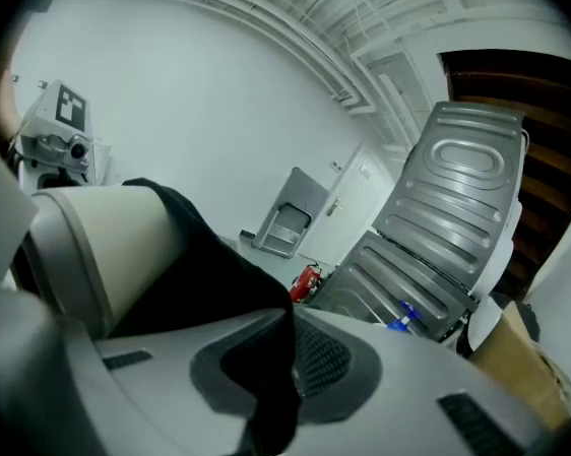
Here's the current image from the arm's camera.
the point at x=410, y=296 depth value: 42cm
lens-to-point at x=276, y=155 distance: 178cm
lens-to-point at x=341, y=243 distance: 285cm
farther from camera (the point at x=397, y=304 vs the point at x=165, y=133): The point at x=165, y=133
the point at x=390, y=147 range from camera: 207cm
